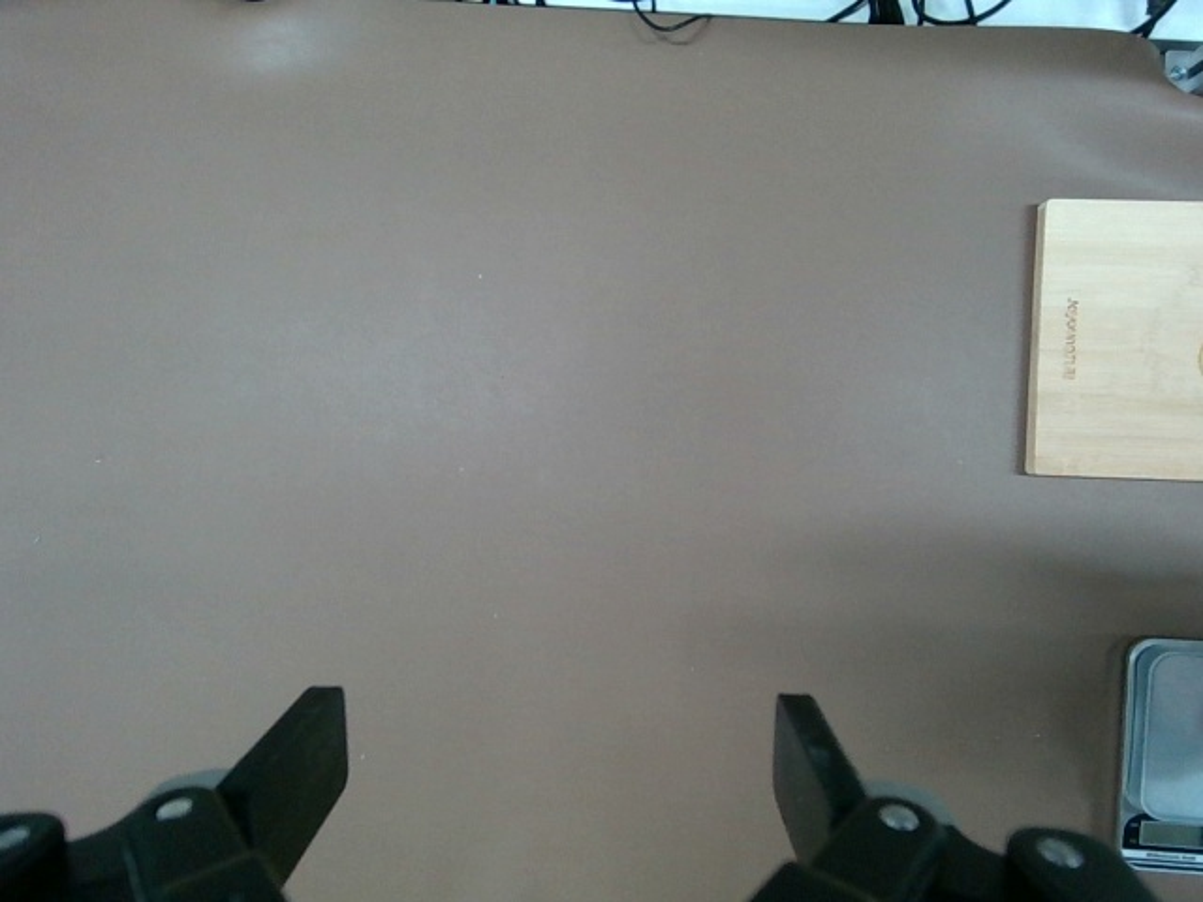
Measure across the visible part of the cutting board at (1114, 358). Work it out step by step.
Actual size: about 24.0 cm
Edge pixels: (1114, 202), (1114, 476)
Size in pixels = 476 - 202 = 274 px
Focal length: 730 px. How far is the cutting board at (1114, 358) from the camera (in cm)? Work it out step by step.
Depth = focal length * actual size / size in pixels = 730 * 24.0 / 274 = 63.9 cm
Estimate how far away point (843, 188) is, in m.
0.649
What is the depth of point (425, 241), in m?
0.665
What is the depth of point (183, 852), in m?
0.095
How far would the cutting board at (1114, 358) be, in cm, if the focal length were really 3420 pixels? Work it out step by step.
Depth = focal length * actual size / size in pixels = 3420 * 24.0 / 274 = 299.6 cm
